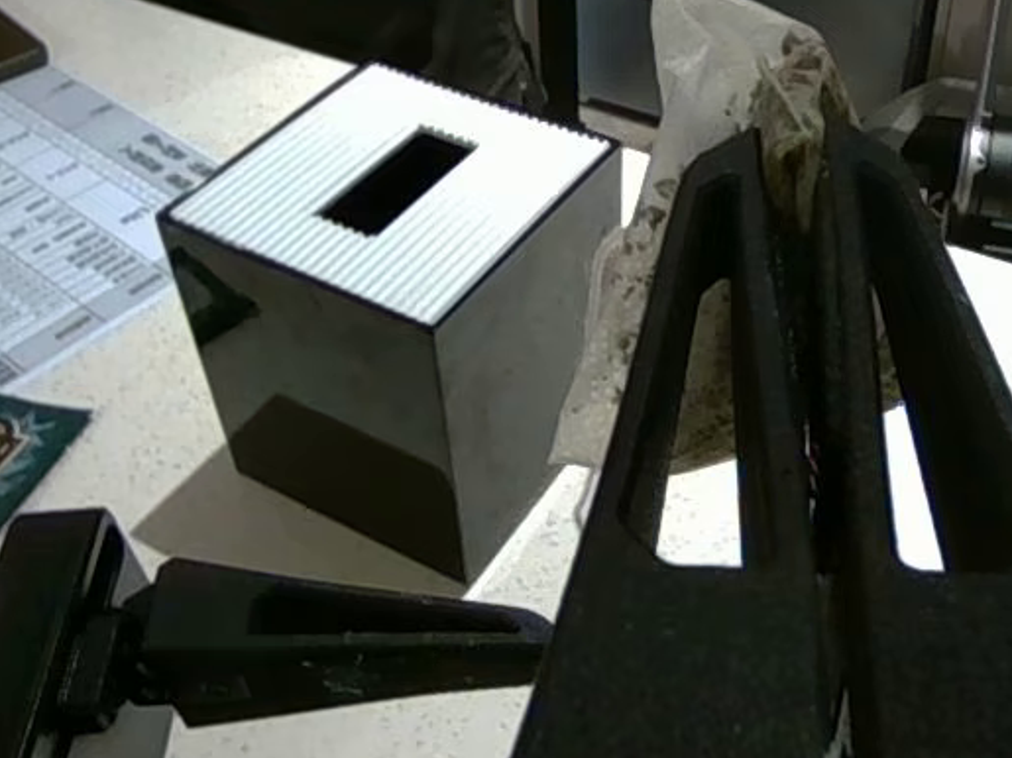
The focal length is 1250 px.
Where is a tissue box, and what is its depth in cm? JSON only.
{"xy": [382, 246], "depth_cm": 47.4}
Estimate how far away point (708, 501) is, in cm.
56.3
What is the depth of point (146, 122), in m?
0.797
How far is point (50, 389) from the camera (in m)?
0.624
